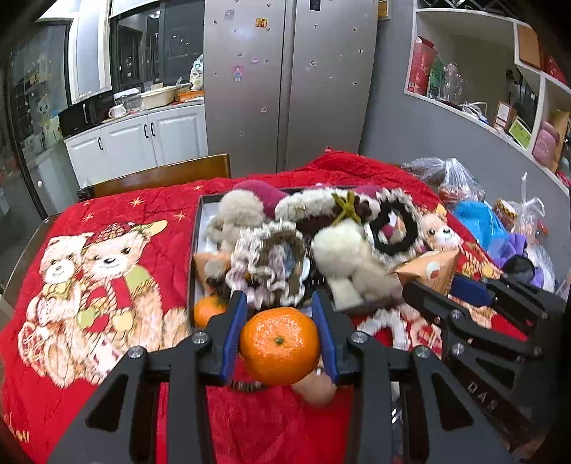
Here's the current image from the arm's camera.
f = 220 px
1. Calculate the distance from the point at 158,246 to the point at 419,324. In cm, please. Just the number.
36.8
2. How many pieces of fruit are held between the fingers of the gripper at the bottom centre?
One.
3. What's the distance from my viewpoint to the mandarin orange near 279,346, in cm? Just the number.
8.1
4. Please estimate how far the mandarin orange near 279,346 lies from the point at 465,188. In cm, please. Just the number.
61.7
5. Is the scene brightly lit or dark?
It is brightly lit.
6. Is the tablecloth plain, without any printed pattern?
No, it is patterned.
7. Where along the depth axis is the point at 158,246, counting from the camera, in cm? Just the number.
28.7
